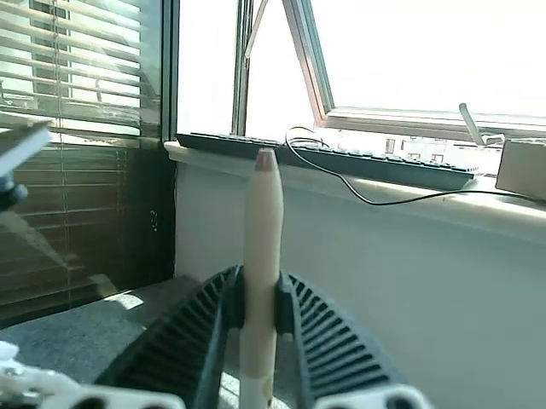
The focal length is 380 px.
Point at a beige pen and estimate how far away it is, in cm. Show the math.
Location: (264, 209)
Opposite edges: (244, 278), (277, 279)
Size in pixels = √((277 − 244)² + (279 − 278)²) = 33 px
Actual size ≈ 1.0 cm
Depth = focal length × actual size ÷ size in pixels = 380 × 1.0 ÷ 33 = 11.5 cm
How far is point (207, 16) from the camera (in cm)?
70.1
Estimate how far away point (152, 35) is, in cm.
63.9
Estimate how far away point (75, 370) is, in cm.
48.3
